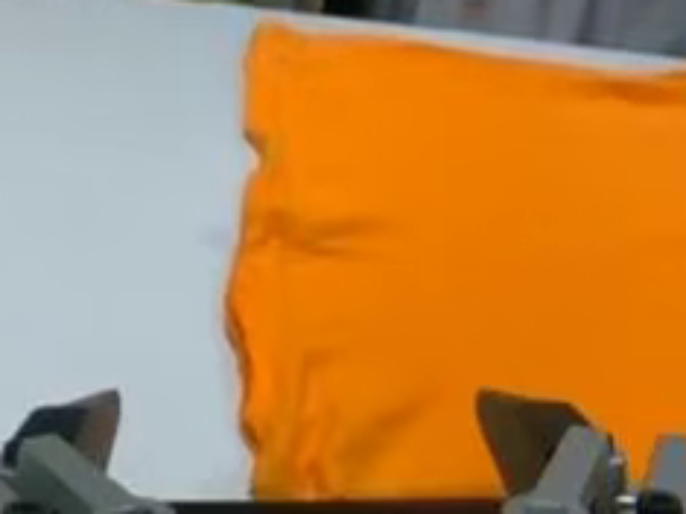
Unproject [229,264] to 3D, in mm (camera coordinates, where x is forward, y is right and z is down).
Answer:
(383, -46, 3)

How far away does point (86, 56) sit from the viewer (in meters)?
0.569

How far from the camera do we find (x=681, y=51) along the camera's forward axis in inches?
83.55

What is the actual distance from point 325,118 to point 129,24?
0.191m

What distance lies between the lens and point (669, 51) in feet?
6.963

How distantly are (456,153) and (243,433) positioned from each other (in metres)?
0.255

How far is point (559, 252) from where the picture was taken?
16.78 inches

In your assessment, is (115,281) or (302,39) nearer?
(115,281)

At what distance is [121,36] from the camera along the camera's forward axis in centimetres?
61.1

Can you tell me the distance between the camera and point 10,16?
0.616 meters

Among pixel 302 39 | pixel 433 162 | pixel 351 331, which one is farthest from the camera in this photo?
pixel 302 39

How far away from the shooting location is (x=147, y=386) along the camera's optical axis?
0.310 metres

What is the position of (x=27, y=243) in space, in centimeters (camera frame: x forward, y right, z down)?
(37.3, -12.6, -0.5)

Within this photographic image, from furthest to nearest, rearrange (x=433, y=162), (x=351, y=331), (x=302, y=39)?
(x=302, y=39)
(x=433, y=162)
(x=351, y=331)

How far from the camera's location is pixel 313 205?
16.84 inches

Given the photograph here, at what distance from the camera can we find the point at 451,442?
0.305 meters

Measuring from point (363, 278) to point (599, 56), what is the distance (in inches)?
16.36

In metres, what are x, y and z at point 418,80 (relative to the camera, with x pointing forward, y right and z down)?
(0.595, 0.046, -0.110)

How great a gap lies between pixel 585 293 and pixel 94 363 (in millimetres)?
199

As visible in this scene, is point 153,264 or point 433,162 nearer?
point 153,264

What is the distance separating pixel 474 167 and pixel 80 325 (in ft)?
0.775

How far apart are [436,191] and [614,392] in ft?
0.499
